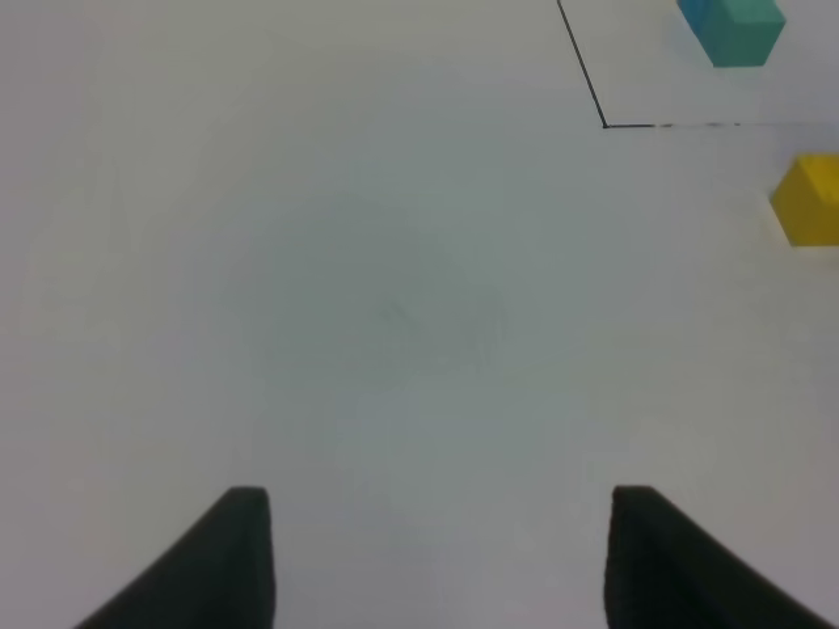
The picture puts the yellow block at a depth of 18.5 inches.
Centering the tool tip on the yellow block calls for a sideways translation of 8.7 inches right.
